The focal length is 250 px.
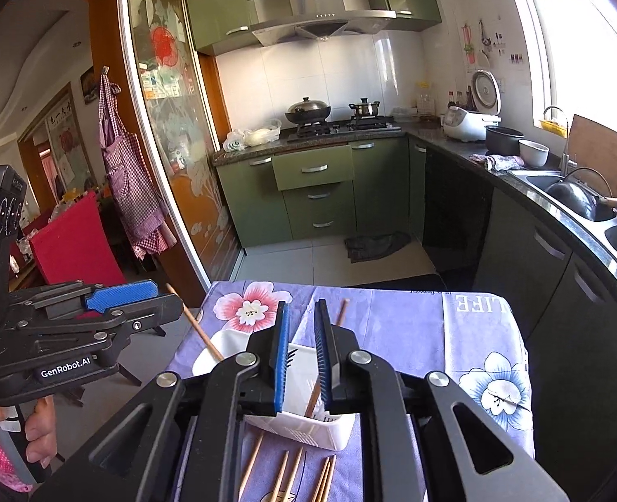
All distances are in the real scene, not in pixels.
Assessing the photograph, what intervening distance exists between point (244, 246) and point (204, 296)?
0.58 m

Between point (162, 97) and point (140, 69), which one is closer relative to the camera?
point (140, 69)

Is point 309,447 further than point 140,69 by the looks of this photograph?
No

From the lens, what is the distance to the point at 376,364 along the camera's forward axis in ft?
0.25

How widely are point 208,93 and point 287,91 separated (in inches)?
24.34

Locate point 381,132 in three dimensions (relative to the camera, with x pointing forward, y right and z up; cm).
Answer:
(140.3, 45.6, 72.4)

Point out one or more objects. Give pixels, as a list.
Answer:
- red chair (73, 248)

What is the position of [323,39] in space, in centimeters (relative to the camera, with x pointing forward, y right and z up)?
(136.8, 12.7, 152.2)

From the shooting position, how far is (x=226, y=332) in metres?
0.23

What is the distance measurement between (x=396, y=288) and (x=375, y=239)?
502 millimetres

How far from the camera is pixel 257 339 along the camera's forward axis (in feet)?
0.30

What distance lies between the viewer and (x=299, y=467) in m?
0.23

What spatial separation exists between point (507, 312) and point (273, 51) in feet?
7.01

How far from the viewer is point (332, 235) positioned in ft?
6.05

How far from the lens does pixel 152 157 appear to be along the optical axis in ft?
2.96

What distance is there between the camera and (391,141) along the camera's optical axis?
142.3 cm

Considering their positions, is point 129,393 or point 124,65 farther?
point 129,393

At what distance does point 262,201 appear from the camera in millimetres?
1677
